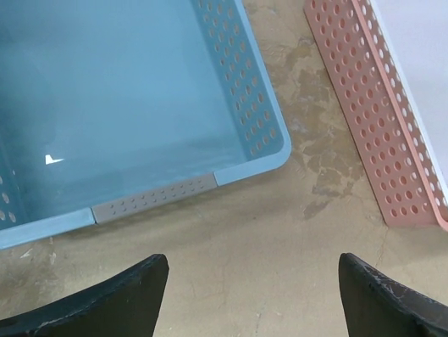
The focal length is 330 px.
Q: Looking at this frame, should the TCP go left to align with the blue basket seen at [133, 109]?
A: yep
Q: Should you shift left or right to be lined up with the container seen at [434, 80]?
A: I'm going with right.
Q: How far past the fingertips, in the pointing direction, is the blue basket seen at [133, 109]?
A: Approx. 18.2 centimeters.
